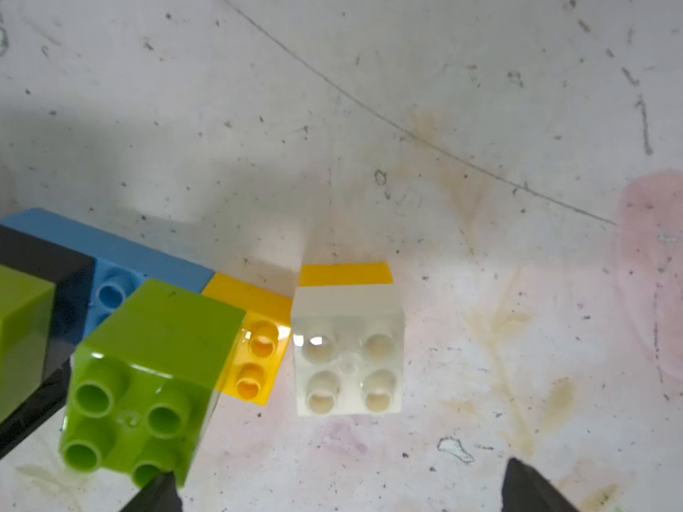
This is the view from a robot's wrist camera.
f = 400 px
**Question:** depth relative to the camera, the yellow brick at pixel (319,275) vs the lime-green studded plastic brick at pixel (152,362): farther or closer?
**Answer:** farther

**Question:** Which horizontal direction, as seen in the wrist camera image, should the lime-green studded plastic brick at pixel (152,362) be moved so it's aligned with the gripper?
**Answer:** right

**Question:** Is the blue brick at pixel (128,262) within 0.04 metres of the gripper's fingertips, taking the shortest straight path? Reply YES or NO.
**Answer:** NO

